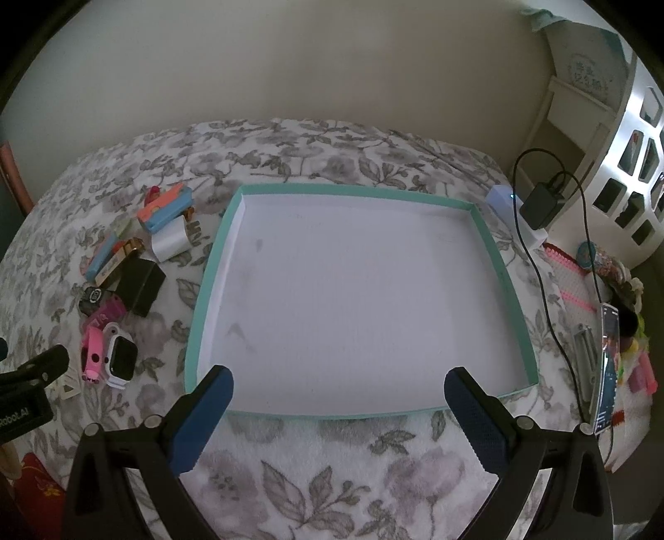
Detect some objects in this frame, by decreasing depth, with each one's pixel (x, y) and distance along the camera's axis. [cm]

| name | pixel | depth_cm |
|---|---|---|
| white power adapter | [499, 197] | 31.8 |
| white tray | [326, 300] | 22.5 |
| black box | [141, 281] | 19.1 |

